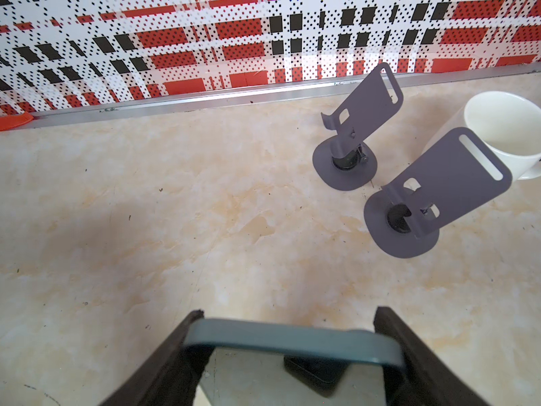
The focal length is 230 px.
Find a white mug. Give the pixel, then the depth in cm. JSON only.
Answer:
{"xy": [510, 133], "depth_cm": 22.3}

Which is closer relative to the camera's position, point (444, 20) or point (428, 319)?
point (428, 319)

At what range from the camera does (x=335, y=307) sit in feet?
0.766

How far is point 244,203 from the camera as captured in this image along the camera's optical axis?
0.970ft

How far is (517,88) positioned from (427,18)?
0.177m

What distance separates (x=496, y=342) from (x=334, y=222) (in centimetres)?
18.7

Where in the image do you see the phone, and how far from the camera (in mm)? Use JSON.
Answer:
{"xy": [292, 338], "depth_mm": 67}

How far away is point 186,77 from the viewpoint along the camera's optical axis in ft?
1.331

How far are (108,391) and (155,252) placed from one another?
12.4cm

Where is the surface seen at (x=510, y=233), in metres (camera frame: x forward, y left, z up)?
(0.238, -0.279, -0.033)

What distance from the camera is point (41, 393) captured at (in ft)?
0.787

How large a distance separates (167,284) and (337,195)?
221mm

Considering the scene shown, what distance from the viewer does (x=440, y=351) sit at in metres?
0.206

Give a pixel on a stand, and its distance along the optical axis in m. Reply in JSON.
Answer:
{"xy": [446, 176], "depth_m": 0.181}

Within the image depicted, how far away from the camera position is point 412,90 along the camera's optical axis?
1.118 ft

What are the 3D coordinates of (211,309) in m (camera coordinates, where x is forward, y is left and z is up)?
(0.250, 0.061, -0.105)

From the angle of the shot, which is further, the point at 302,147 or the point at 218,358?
the point at 302,147

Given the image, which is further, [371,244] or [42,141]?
[42,141]

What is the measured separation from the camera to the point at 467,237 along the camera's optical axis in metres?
0.243

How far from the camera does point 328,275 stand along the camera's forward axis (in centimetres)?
24.7
